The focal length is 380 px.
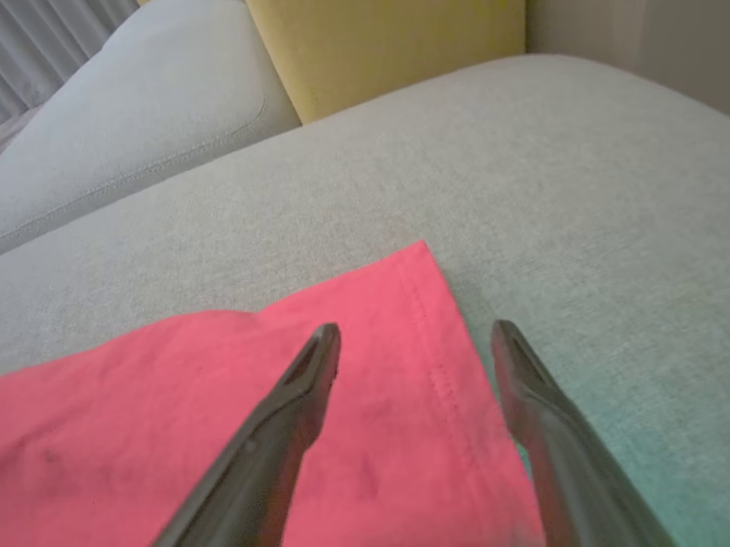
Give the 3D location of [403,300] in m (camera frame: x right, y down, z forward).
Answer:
(0.015, 0.011, 0.149)

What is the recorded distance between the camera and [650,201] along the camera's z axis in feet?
0.57

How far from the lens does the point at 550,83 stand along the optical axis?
293 millimetres

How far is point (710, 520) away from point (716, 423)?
3.1 centimetres

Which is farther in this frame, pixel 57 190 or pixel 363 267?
pixel 57 190

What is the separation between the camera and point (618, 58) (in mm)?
373

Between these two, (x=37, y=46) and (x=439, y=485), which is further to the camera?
(x=37, y=46)

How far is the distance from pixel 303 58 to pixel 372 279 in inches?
14.91

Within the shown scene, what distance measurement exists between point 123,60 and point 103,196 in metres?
0.56

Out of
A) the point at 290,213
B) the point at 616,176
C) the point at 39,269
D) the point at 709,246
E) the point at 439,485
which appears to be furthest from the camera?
the point at 39,269

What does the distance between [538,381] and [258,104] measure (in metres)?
0.58

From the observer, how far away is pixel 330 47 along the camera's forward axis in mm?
433

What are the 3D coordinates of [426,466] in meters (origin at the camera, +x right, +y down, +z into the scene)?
(0.018, 0.059, 0.108)

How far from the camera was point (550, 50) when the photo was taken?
462 mm

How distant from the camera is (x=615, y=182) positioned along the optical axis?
0.19 m

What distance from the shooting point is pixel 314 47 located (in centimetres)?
43.5

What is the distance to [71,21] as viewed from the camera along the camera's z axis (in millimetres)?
2948

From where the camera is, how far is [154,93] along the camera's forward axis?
632 mm

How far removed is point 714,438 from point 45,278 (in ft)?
1.28

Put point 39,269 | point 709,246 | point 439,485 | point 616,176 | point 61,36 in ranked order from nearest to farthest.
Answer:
point 439,485 → point 709,246 → point 616,176 → point 39,269 → point 61,36

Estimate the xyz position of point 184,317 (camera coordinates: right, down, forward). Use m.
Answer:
(-0.085, 0.021, 0.186)

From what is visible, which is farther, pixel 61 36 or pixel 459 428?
pixel 61 36

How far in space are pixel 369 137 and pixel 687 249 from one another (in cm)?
22.1
